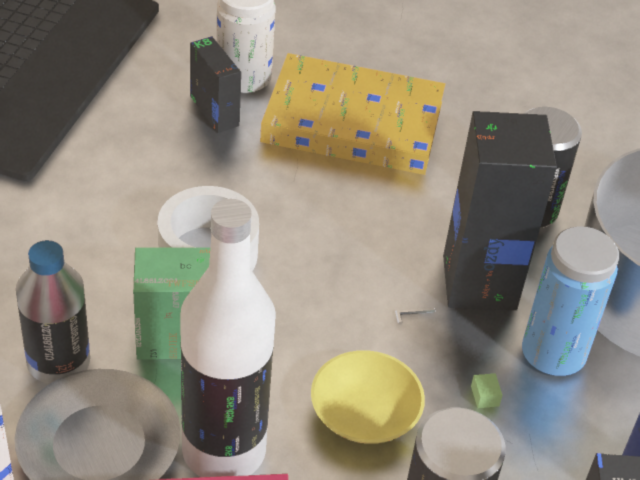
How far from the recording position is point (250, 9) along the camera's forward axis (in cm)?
143.3

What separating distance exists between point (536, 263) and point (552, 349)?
0.155 meters

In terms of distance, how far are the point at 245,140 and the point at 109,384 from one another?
1.231ft

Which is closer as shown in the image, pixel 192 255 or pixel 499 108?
pixel 192 255

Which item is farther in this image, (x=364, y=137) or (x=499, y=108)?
(x=499, y=108)

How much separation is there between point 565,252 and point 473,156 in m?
0.123

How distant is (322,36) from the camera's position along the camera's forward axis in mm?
1606

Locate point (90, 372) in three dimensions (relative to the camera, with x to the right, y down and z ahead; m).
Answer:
(-0.212, 0.122, 1.206)

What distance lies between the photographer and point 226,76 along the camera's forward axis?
1417mm

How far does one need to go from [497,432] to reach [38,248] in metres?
0.422

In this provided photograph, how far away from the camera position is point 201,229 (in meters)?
1.366

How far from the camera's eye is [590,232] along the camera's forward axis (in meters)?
1.190

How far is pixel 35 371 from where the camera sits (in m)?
1.209

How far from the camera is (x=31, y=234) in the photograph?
1.344m

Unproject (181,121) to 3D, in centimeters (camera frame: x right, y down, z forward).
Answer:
(-15.7, -13.4, 148.0)

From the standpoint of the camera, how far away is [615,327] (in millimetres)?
1284

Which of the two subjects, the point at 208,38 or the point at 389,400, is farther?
the point at 208,38
